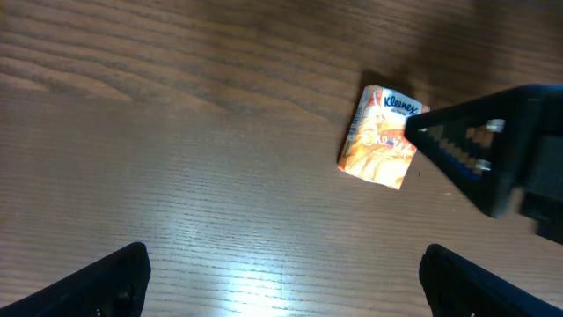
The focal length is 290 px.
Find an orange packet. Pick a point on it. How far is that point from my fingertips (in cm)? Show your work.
Where the fingertips would meet: at (281, 260), depth ≈ 9.5 cm
Orange packet: at (378, 150), depth ≈ 23.1 cm
Ahead = object depth − fingertip depth = 23.1 − 9.5 = 13.6 cm
Right of the fingertips ≈ 7.7 cm
Down from the fingertips ≈ -4.1 cm
Straight-line distance = √(ahead² + right² + down²) = √(13.6² + 7.7² + (-4.1)²) = 16.2 cm
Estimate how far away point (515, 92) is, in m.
0.133
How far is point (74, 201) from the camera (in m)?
0.229
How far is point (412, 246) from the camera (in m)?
0.276
